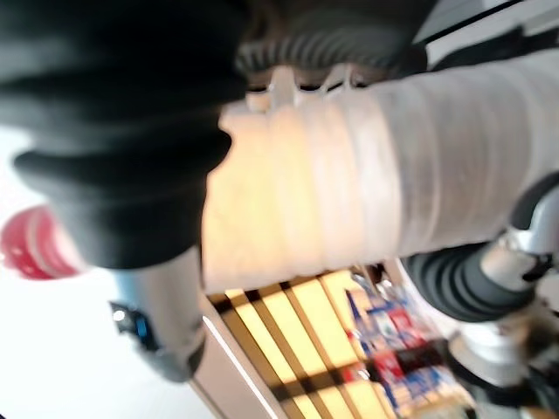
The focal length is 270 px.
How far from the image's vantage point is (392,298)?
2.815 ft

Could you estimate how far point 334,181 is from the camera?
0.403 feet

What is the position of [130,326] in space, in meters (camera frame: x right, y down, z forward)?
(-0.037, 0.028, 0.075)

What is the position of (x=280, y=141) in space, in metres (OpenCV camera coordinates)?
(0.006, -0.037, 0.125)

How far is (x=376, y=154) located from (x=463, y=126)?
39mm

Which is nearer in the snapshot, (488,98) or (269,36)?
(269,36)

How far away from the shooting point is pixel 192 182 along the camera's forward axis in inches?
2.30

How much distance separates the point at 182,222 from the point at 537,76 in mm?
164

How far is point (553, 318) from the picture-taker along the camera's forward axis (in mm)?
220

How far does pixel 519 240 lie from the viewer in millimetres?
137

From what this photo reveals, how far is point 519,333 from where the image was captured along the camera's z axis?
8.44 inches

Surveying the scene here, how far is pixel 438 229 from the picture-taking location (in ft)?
0.43

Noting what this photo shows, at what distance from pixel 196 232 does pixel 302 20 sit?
54 millimetres

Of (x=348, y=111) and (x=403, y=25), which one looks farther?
(x=348, y=111)

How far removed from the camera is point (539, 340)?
0.22 m

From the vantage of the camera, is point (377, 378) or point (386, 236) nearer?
point (386, 236)
